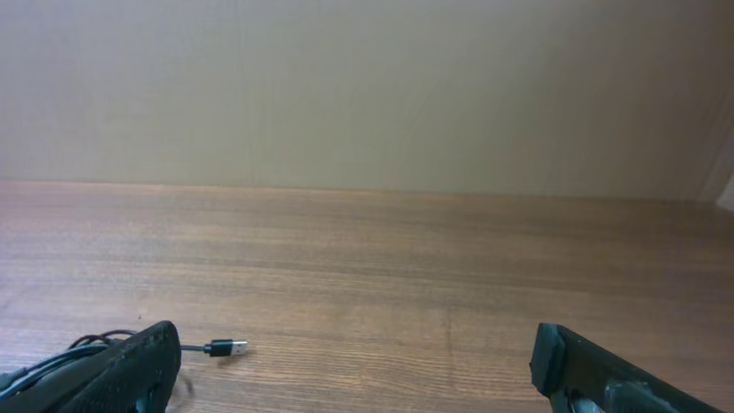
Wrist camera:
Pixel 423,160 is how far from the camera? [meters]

Approx. 0.606 meters

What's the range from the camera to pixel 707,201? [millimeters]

Approx. 594 millimeters

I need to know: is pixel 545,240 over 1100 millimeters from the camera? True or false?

False

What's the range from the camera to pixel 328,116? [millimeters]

Approx. 584 millimeters

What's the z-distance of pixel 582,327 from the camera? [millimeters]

Approx. 348 millimeters

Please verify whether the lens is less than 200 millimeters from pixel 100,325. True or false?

False

